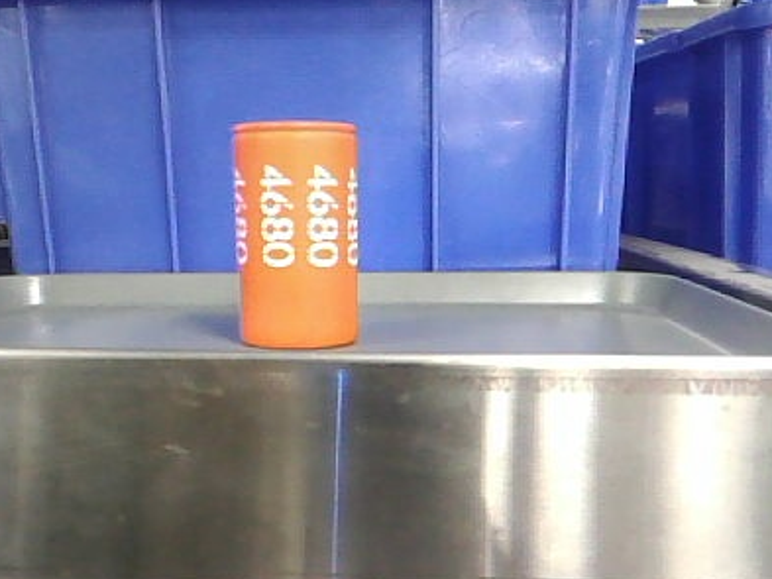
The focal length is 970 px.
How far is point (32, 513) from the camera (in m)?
0.275
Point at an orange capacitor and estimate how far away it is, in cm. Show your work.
Pixel: (295, 163)
Endpoints: (236, 236), (358, 233)
Apparent size = sqrt((358 - 236)**2 + (236 - 233)**2) = 122 px
Real size ~ 4.6 cm
Distance from the camera = focal length * real size / apparent size = 970 * 4.6 / 122 = 36.6 cm
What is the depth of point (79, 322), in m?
0.464
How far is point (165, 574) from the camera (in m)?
0.278
